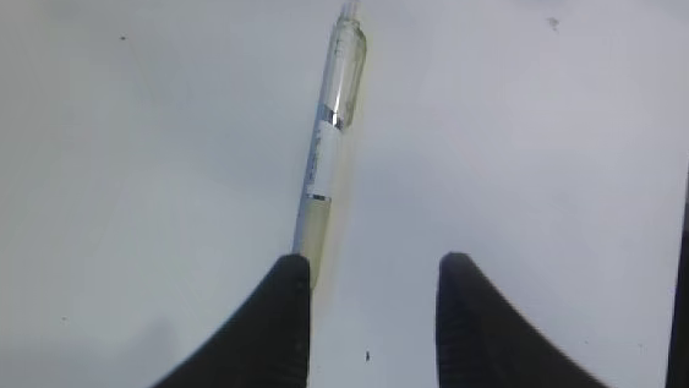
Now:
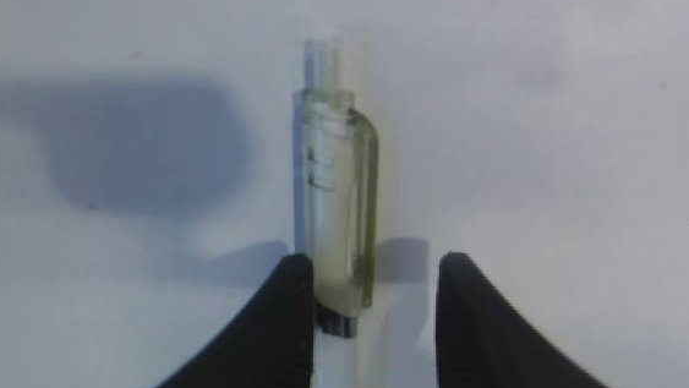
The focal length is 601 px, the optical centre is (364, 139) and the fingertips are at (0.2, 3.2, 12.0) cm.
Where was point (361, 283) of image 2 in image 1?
[348, 112]
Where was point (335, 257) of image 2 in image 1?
[341, 87]
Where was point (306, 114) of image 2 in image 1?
[339, 26]
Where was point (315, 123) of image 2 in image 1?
[342, 29]
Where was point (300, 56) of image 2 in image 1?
[339, 2]
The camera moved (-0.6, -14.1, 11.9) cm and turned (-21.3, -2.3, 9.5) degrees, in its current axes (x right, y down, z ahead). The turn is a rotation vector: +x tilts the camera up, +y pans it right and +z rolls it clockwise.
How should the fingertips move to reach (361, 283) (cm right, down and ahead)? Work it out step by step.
In image 1: (348, 112)
Lens distortion: small
Corrected for the turn = (348, 112) rotated by (21.3, 2.3, -9.5) degrees = (347, -124)
Disparity in y = -124 - 283 = -407 px
Pixels from centre = -124 - 139 = -263 px
Depth = (focal length · move down - pixels from centre · move ahead) / disparity = (601 · (-14.1) - (-263) · 11.9) / (-407) = (-8474.1 - (-3129.7)) / (-407) = -5344.4 / (-407) = 13.1 cm
Right of the camera = (x - centre x) · depth / focal length = (361 - 364) · 13.1 / 601 = -0.1 cm
Down from the camera = (y - centre y) · depth / focal length = (283 - 139) · 13.1 / 601 = 3.1 cm
Offset = (right, down, depth) - fingertips = (-0.1, 3.1, 13.1) - (0.2, 3.2, 12.0) = (-0.3, -0.1, 1.1) cm
If I closed now, would that point be between the fingertips? maybe
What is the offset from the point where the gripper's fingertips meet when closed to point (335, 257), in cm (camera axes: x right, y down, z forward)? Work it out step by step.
In image 1: (341, 87)
Lens distortion: small
Corrected for the turn = (341, 87) rotated by (21.3, 2.3, -9.5) degrees = (335, -153)
Disparity in y = -153 - 257 = -410 px
Pixels from centre = -153 - 139 = -292 px
Depth = (focal length · move down - pixels from centre · move ahead) / disparity = (601 · (-14.1) - (-292) · 11.9) / (-410) = (-8474.1 - (-3474.8)) / (-410) = -4999.3 / (-410) = 12.2 cm
Right of the camera = (x - centre x) · depth / focal length = (335 - 364) · 12.2 / 601 = -0.6 cm
Down from the camera = (y - centre y) · depth / focal length = (257 - 139) · 12.2 / 601 = 2.4 cm
Offset = (right, down, depth) - fingertips = (-0.6, 2.4, 12.2) - (0.2, 3.2, 12.0) = (-0.8, -0.8, 0.2) cm
If I closed now, would that point be between the fingertips? yes
